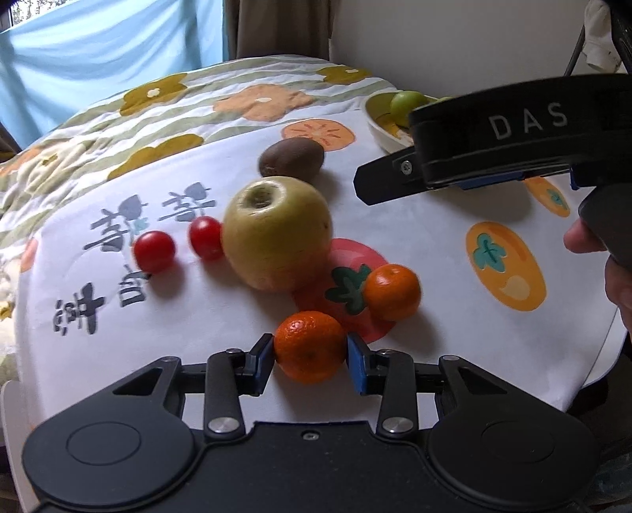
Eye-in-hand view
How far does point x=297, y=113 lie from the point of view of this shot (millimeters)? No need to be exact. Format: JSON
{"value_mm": 729}
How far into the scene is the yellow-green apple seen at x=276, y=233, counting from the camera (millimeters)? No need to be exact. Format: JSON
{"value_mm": 159}
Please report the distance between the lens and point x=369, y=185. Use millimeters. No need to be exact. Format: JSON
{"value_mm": 126}
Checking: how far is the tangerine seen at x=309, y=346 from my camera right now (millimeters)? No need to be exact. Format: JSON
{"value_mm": 128}
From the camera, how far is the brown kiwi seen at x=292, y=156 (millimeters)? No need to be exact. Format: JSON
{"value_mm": 239}
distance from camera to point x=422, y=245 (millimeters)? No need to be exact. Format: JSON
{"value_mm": 228}
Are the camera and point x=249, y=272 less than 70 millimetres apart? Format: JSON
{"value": false}
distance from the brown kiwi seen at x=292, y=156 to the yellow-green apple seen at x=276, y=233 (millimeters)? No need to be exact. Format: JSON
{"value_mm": 112}
